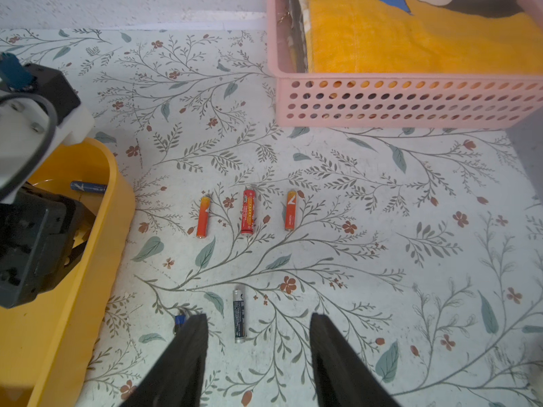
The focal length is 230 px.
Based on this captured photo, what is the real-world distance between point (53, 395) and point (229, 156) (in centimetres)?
24.8

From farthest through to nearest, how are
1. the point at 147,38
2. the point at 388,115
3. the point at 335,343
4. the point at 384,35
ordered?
the point at 147,38, the point at 388,115, the point at 384,35, the point at 335,343

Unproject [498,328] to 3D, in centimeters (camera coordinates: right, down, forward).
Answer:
(21.5, 11.1, 23.3)

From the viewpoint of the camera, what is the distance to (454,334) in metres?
0.23

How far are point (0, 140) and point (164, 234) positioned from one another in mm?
143

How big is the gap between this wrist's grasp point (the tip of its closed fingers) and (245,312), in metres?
0.14

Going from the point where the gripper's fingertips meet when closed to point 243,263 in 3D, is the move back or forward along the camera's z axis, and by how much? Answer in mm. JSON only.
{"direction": "forward", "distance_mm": 144}

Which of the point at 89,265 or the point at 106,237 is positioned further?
the point at 106,237

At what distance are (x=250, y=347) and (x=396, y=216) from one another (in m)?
0.20

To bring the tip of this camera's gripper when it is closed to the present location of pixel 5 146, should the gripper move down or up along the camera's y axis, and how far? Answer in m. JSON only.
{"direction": "up", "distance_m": 0.082}

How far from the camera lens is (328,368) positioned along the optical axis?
0.269ft

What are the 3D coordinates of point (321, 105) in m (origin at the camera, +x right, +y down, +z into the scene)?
(0.058, -0.109, 0.272)

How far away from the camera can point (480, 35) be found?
26.6cm

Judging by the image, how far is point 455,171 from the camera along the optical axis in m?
0.30

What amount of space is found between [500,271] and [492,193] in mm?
88

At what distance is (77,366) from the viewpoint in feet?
0.57

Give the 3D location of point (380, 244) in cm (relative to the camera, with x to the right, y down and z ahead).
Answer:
(11.8, 4.1, 25.7)

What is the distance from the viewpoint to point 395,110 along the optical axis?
28.4 cm

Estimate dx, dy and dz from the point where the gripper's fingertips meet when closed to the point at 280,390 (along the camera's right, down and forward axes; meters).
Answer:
(0.012, 0.103, 0.107)

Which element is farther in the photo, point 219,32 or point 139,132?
point 219,32

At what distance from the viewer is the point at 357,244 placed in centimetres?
25.5

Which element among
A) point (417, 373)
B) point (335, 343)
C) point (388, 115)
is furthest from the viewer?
point (388, 115)

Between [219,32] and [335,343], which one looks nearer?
[335,343]

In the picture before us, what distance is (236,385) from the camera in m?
0.20

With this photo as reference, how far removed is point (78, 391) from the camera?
0.18m

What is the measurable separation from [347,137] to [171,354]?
0.30 meters

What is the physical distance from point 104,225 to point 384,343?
27.1cm
